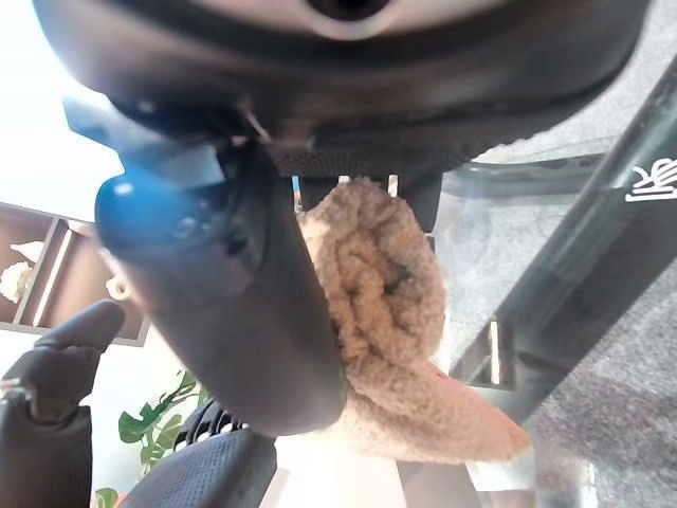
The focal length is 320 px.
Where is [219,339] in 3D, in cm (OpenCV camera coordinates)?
(-2.3, 1.4, 6.2)

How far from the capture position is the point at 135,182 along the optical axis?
1.93 inches

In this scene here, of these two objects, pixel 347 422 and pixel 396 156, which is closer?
pixel 396 156

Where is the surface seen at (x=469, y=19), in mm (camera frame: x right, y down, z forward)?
(16, -30, 39)

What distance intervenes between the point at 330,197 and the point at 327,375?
48 mm

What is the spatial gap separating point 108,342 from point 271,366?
152mm

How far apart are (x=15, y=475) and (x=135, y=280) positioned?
0.148 meters

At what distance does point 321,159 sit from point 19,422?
0.170 m

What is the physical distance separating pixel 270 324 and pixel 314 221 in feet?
0.115

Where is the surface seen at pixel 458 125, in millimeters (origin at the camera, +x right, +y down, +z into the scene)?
(20, -23, 52)

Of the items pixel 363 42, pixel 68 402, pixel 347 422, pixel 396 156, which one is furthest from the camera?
pixel 68 402

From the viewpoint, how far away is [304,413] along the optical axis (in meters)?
0.083

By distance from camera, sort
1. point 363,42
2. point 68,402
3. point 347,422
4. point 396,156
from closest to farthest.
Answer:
point 363,42 → point 396,156 → point 347,422 → point 68,402

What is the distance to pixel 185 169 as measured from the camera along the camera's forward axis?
0.162 feet

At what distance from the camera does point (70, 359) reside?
0.154 metres

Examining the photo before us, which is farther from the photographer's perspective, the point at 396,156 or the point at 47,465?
the point at 47,465

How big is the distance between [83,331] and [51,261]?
1521 millimetres

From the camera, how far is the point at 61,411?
14.4cm

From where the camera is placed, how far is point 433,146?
5.8 centimetres

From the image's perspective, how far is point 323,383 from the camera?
80 millimetres

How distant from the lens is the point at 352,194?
8.5cm

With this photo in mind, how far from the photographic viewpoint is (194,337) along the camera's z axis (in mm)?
60

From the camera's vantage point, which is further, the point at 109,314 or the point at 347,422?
the point at 109,314
